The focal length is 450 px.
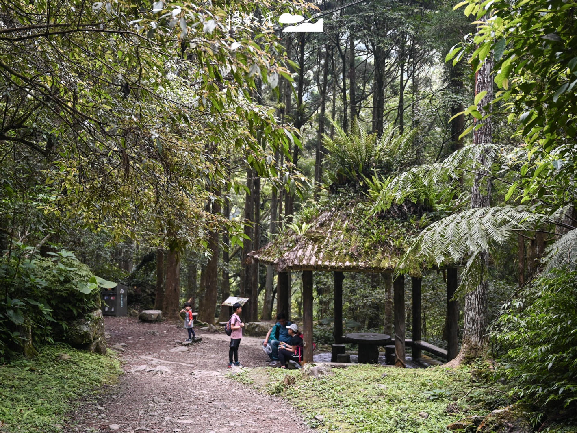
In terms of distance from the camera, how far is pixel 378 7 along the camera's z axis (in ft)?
57.9

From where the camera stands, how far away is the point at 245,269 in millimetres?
21214

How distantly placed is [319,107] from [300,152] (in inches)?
233

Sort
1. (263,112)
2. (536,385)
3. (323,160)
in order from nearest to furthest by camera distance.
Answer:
1. (263,112)
2. (536,385)
3. (323,160)

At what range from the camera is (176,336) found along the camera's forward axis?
14637 millimetres

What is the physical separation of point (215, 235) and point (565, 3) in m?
15.9

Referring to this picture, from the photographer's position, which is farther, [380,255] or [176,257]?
[380,255]

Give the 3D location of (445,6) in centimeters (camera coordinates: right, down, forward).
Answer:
(494, -660, 1439)

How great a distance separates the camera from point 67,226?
798 cm

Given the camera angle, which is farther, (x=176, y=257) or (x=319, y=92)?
(x=319, y=92)

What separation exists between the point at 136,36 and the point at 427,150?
52.0 feet

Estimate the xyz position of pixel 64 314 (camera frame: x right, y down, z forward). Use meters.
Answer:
(-4.68, 2.05, 9.32)

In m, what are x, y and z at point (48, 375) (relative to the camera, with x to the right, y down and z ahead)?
(-3.75, 2.49, 6.98)

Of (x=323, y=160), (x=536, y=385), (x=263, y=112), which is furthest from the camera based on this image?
(x=323, y=160)

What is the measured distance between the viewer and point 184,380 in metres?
9.02

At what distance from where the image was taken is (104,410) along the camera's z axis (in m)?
6.44

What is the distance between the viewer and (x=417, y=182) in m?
6.29

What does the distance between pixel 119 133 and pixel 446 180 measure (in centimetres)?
417

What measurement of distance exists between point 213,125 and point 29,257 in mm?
6327

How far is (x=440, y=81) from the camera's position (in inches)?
956

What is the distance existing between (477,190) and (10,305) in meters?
8.21

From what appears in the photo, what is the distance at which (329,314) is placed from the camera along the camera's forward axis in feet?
72.3

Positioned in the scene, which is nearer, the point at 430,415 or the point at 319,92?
the point at 430,415
